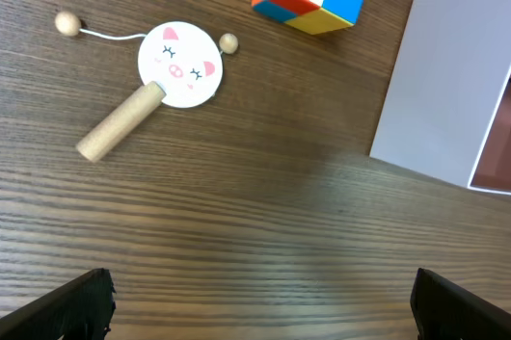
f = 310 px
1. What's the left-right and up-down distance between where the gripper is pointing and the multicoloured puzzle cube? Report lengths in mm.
32mm to the right, 75mm up.
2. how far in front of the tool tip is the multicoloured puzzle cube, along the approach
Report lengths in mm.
Around 135mm.
